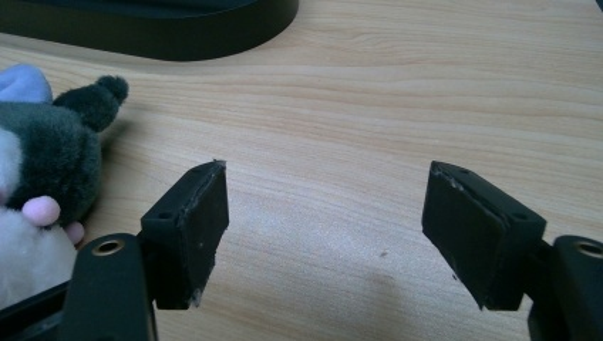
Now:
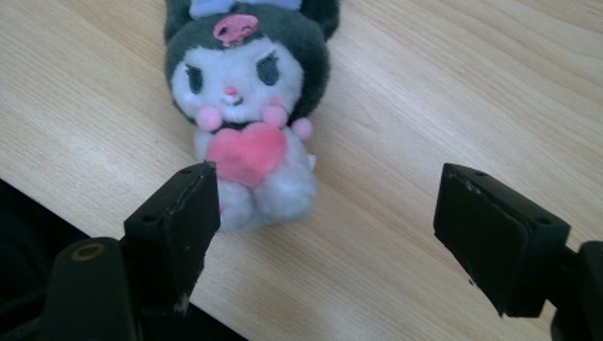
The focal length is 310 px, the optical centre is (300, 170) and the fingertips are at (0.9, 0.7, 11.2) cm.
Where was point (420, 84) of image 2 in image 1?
[240, 148]
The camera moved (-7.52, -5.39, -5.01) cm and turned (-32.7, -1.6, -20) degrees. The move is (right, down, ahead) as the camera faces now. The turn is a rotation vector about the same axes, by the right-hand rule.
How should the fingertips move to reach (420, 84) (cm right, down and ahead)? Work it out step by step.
Match in image 1: (240, 148)
Lens distortion: small
With the camera's turn undone = (240, 148) rotated by (32.7, 1.6, 20) degrees = (285, -82)
Shift in y = -82 - 84 = -166 px
Pixels from centre = -82 - 170 = -252 px
Depth = (focal length · move down - pixels from centre · move ahead) / shift = (310 · (-5.39) - (-252) · (-5.01)) / (-166) = (-1670.9 - 1262.52) / (-166) = -2933.42 / (-166) = 17.7 cm
Right of the camera = (x - centre x) · depth / focal length = (420 - 300) · 17.7 / 310 = 6.9 cm
Down from the camera = (y - centre y) · depth / focal length = (84 - 170) · 17.7 / 310 = -4.9 cm
Offset = (right, down, depth) - fingertips = (6.9, -4.9, 17.7) - (0.9, 0.7, 11.2) = (6.0, -5.6, 6.5) cm
Between the fingers? no
